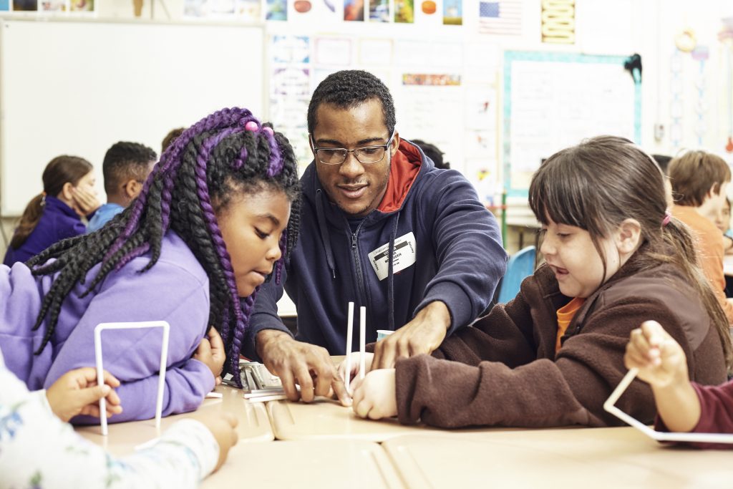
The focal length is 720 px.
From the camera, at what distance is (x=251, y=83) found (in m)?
4.68

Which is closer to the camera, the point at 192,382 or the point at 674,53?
the point at 192,382

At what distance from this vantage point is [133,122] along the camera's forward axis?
459cm

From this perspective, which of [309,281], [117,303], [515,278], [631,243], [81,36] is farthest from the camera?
[81,36]

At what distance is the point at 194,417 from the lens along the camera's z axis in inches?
43.7

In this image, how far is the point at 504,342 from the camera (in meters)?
1.43

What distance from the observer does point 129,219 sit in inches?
48.2

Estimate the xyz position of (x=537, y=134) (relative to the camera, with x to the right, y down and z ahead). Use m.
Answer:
(1.21, -0.78, 5.11)

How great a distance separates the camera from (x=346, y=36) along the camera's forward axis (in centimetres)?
483

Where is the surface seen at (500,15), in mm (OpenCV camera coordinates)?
(939, -1603, 5051)

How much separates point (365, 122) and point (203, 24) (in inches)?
127

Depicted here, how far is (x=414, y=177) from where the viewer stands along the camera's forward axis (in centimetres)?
192

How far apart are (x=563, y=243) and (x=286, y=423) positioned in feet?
1.94

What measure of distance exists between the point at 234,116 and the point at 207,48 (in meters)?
3.44

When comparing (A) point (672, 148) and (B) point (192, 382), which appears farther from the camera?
(A) point (672, 148)

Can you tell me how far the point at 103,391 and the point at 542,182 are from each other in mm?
820

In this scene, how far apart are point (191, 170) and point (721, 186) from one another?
295 centimetres

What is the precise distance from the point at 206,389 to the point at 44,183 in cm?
321

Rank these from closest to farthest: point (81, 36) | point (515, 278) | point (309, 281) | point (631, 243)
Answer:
point (631, 243) → point (309, 281) → point (515, 278) → point (81, 36)

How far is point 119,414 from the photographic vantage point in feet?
3.48

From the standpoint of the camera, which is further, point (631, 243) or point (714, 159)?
point (714, 159)

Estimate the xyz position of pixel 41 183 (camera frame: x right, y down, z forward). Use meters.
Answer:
(-2.01, -0.38, 4.47)

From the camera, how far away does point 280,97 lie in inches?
187
